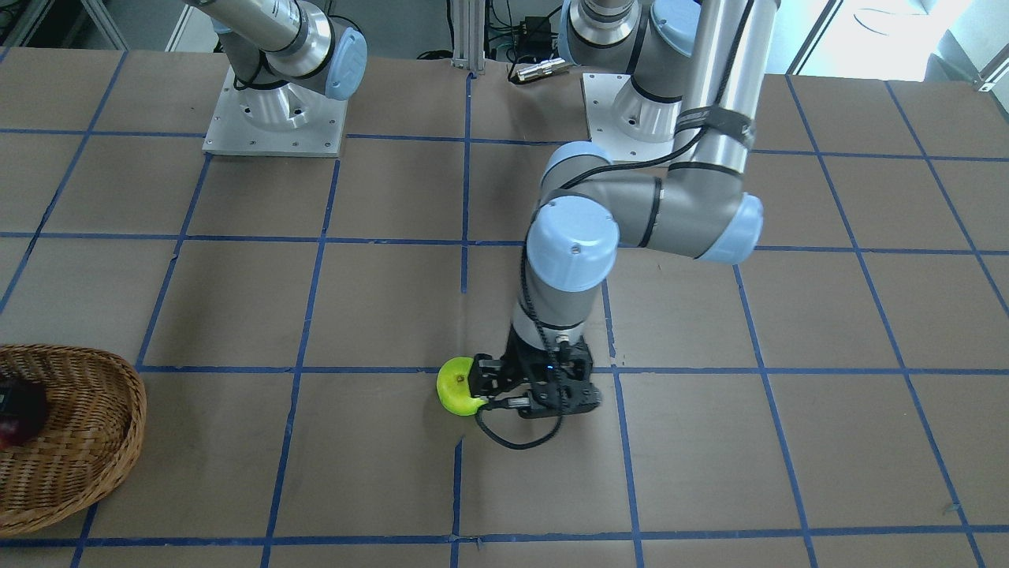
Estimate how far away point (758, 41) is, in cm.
53.8
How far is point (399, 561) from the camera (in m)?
0.717
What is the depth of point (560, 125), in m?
1.125
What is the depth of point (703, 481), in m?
0.787
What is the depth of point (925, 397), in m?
0.867
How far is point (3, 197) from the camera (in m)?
0.971
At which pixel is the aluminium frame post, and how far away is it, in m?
(468, 16), 1.088 m
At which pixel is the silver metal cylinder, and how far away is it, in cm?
(544, 68), 117.8 cm
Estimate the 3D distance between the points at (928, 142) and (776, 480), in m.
0.846
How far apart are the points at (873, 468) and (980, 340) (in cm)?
33.2
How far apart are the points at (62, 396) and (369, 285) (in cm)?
45.7
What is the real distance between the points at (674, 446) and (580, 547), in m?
0.201
